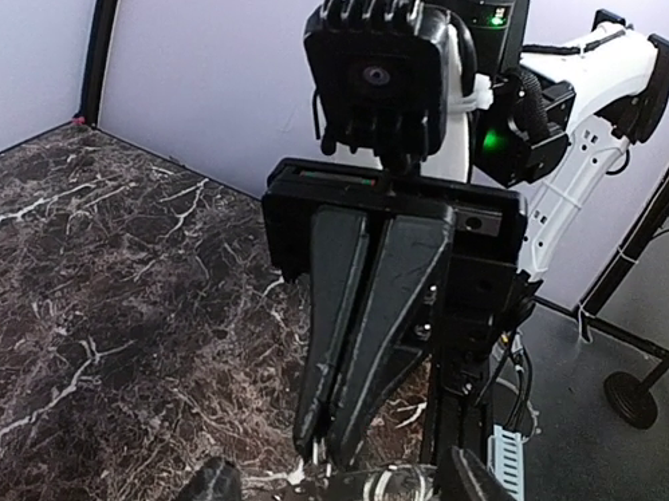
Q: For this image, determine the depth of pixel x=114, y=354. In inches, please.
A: 15.9in from the camera.
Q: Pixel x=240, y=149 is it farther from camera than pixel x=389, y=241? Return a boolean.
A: True
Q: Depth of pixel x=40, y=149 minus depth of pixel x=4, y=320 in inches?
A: by 9.8in
